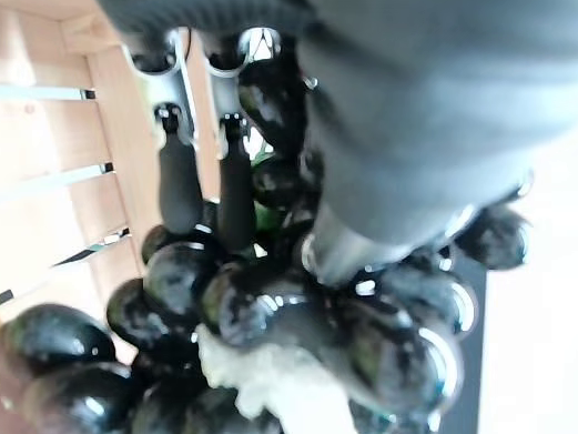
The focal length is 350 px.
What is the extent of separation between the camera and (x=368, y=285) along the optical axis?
90mm

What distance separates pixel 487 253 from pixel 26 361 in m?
0.142

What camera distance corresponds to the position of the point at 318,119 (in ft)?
0.207

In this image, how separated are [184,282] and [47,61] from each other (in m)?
0.305

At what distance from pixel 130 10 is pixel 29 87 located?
28.2 centimetres

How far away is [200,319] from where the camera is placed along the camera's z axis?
0.096 meters

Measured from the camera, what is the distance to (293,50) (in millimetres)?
115

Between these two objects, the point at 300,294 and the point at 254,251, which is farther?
the point at 254,251

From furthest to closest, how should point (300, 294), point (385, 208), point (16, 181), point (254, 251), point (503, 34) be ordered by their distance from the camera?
point (16, 181) → point (254, 251) → point (300, 294) → point (385, 208) → point (503, 34)

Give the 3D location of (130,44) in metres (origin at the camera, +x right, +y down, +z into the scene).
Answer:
(-0.044, -0.048, 0.099)

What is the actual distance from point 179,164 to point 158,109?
19mm

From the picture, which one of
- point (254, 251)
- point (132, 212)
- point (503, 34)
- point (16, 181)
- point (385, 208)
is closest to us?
point (503, 34)

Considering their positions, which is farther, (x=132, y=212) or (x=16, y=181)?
(x=132, y=212)

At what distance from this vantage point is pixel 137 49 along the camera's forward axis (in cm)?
10.4

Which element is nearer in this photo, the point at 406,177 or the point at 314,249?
the point at 406,177

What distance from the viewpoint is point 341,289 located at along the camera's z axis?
8.9cm

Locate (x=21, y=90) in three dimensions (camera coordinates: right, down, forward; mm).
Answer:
(-212, -100, 274)

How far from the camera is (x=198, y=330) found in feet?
0.326

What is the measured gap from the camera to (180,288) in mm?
99

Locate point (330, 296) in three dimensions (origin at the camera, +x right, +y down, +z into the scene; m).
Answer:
(0.010, 0.021, 0.088)

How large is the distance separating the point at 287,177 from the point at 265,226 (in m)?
0.019

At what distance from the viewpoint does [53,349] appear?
9.5 centimetres

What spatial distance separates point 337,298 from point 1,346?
97 mm
